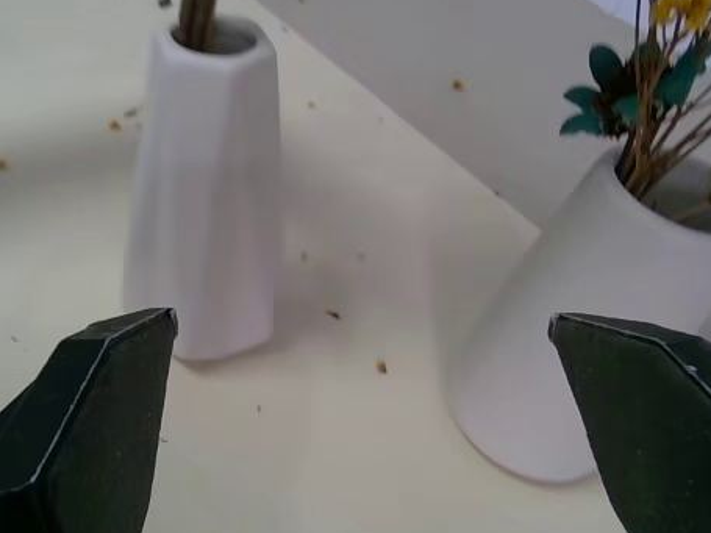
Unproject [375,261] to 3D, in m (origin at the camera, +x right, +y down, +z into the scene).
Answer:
(0.011, -0.003, 0.361)

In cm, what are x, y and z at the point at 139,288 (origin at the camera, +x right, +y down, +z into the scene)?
(-9.3, 1.0, 26.1)

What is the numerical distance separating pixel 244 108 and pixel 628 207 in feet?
0.433

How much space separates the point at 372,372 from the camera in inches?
11.99

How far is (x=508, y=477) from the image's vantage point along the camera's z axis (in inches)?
11.05

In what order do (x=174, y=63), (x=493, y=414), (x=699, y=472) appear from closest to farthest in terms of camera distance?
(x=699, y=472), (x=174, y=63), (x=493, y=414)

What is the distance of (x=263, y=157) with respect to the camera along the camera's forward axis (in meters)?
0.228

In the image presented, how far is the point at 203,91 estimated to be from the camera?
8.00 inches

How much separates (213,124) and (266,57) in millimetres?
29

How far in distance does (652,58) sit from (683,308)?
8.4 cm

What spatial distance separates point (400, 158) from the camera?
0.446 meters

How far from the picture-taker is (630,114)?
19.0 cm

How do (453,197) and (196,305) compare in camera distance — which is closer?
(196,305)

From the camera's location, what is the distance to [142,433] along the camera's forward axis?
84 mm

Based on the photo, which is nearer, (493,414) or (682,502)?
(682,502)

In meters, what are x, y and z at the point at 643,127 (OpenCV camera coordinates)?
(0.088, -0.043, 0.194)

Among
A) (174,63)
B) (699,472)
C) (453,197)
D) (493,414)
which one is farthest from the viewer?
(453,197)

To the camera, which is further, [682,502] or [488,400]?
[488,400]

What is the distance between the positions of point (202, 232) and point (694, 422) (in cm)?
19.0

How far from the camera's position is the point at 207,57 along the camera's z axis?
0.658 feet

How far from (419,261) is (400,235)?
0.024m

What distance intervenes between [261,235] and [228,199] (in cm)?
2.5

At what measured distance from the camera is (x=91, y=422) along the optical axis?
65 millimetres
